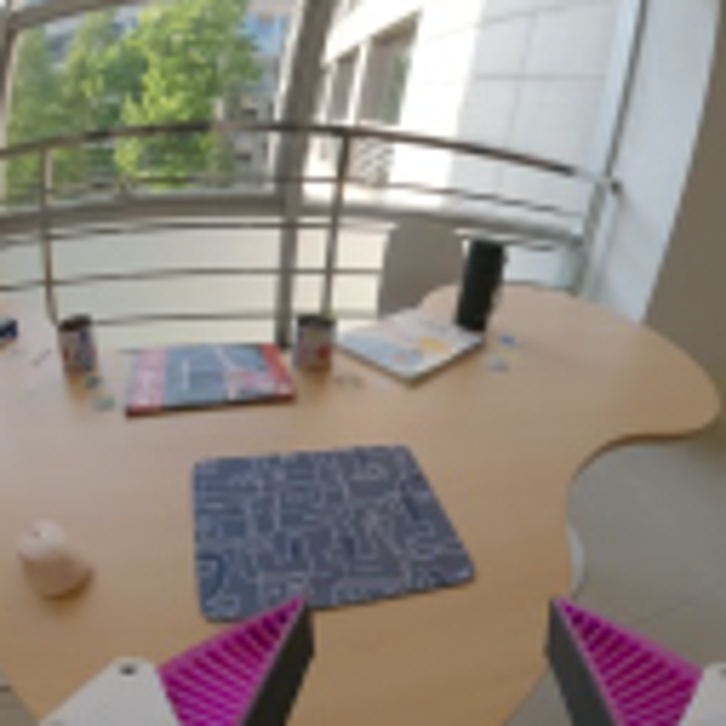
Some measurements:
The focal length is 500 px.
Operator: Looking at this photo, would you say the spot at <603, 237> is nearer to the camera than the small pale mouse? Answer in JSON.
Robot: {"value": false}
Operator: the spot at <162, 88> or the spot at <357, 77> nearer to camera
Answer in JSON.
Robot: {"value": "spot at <162, 88>"}
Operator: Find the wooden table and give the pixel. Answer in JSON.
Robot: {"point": [534, 414]}
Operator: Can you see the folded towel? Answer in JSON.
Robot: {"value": false}
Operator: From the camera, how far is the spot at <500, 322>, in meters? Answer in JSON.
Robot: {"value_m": 1.20}
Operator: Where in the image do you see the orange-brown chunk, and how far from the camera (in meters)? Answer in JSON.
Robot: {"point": null, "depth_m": null}
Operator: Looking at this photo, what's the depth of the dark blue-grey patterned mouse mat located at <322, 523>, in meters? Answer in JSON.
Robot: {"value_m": 0.55}
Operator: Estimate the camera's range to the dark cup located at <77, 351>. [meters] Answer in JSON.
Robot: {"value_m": 0.78}
